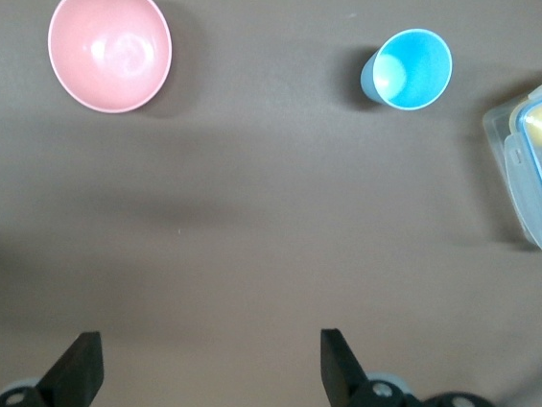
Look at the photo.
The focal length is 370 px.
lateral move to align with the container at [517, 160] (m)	right 0.310
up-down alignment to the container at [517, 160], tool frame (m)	up 0.074
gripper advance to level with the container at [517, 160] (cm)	23.3
